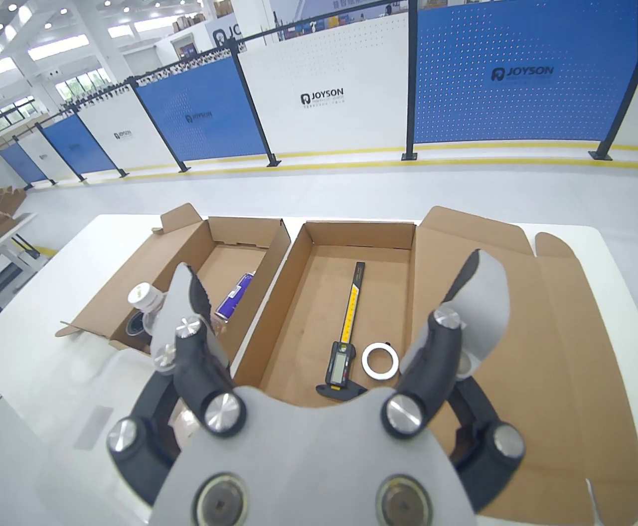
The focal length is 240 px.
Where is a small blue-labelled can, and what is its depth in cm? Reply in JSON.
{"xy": [225, 311], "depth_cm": 40.7}
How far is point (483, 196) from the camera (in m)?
1.654
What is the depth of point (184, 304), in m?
0.094
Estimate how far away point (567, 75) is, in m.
1.428
